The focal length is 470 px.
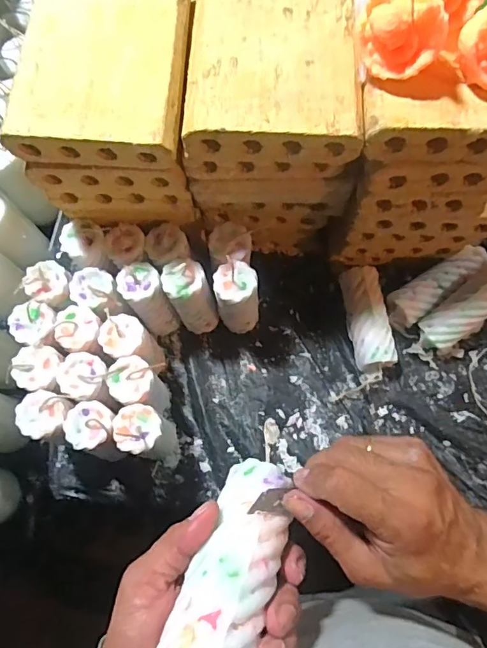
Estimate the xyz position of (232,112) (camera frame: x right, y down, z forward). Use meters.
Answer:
(-0.009, -0.188, 0.420)

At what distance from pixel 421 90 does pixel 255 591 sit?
1.349ft

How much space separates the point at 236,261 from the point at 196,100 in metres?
0.194

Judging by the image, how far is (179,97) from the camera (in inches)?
18.10

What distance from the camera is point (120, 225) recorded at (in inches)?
23.22

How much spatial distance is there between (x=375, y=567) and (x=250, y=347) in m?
0.406

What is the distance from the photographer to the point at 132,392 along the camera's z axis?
0.525 metres

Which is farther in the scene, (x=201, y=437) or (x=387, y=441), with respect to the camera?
(x=201, y=437)

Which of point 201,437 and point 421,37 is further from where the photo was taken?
point 201,437

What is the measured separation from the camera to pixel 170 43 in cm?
47.3

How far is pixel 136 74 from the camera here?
0.464m

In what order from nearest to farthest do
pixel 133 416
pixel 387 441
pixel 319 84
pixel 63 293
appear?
pixel 387 441 → pixel 319 84 → pixel 133 416 → pixel 63 293

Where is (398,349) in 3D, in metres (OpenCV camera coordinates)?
(0.213, 0.035, 0.651)

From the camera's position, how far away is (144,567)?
0.285 metres

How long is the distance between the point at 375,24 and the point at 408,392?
17.05 inches

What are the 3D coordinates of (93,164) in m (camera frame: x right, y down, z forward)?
(-0.149, -0.158, 0.470)

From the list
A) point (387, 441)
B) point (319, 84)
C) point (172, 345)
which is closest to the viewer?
point (387, 441)

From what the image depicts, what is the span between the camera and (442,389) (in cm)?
63.6

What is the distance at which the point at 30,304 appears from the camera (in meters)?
0.550

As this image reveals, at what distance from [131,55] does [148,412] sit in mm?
366

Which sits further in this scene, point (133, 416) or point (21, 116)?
point (133, 416)

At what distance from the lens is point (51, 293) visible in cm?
56.7

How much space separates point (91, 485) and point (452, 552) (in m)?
0.468
